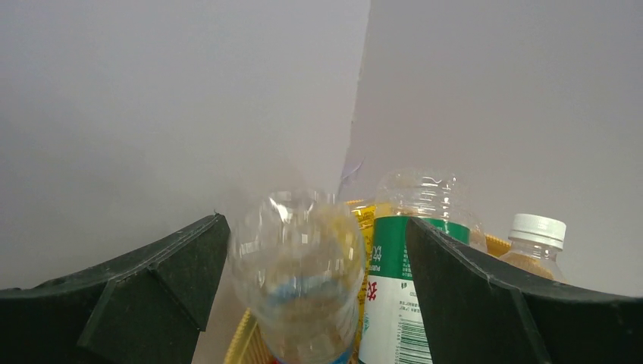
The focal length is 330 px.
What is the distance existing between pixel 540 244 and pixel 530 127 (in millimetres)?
278

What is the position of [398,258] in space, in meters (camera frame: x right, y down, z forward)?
(0.043, 0.044, 0.197)

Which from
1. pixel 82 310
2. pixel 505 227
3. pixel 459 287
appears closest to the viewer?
pixel 82 310

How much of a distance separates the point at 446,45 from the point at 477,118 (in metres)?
0.108

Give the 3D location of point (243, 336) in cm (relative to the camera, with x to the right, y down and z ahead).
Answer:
(-5.5, 9.9, 21.6)

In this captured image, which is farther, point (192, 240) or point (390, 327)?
point (390, 327)

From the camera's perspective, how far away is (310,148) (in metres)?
0.447

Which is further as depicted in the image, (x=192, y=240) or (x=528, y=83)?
(x=528, y=83)

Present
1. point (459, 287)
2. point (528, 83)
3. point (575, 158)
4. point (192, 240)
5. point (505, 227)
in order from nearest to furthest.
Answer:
point (459, 287) < point (192, 240) < point (528, 83) < point (575, 158) < point (505, 227)

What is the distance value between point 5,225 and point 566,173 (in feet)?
1.992

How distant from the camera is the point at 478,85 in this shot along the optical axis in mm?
412

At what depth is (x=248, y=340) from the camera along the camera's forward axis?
217 millimetres

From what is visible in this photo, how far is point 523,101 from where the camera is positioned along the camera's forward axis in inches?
15.97

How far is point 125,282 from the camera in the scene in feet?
0.247

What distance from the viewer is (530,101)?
0.402 meters

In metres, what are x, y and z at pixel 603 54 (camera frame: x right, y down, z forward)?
(0.295, -0.139, 0.347)

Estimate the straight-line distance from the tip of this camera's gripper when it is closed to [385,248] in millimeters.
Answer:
72

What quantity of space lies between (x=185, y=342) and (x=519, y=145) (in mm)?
468

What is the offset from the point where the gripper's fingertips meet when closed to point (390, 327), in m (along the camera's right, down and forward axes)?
(0.043, 0.066, 0.041)

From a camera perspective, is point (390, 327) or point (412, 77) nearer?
point (390, 327)

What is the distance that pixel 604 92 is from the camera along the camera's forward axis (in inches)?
14.42

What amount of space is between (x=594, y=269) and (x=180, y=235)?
0.646 m

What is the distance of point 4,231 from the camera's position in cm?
25.3

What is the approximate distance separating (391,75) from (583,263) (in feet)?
1.425

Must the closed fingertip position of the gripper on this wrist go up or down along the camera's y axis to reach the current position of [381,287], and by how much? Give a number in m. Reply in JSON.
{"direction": "down", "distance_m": 0.045}

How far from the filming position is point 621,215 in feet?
1.474

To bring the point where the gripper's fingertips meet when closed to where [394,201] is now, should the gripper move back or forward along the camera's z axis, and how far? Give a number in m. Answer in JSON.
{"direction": "forward", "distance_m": 0.064}
